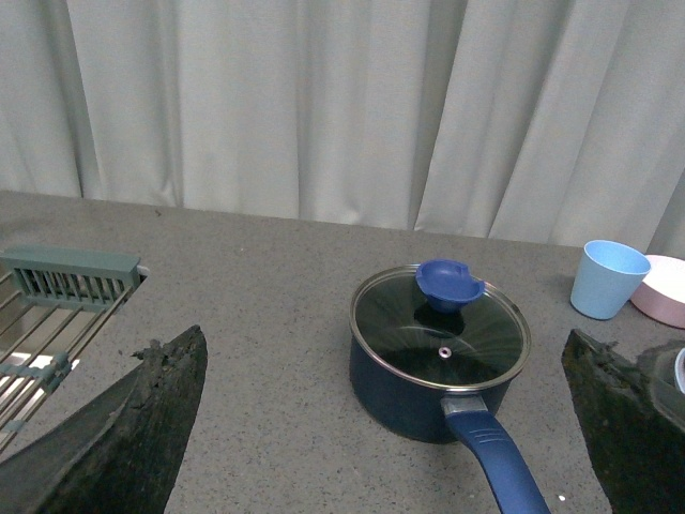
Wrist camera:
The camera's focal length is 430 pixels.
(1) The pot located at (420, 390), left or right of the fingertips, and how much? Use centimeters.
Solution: 5.3 cm right or so.
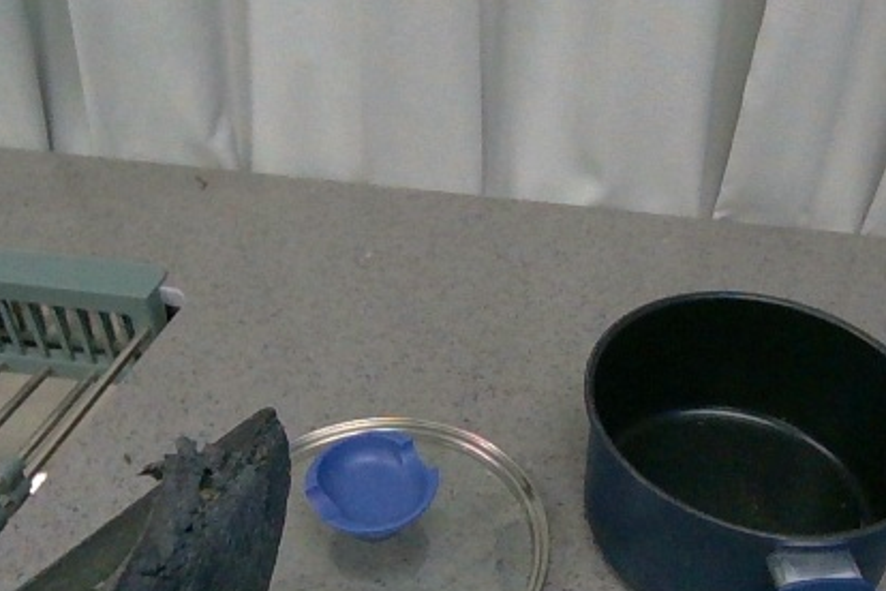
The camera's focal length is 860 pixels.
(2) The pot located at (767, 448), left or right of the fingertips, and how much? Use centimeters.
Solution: 10.8 cm right or so.
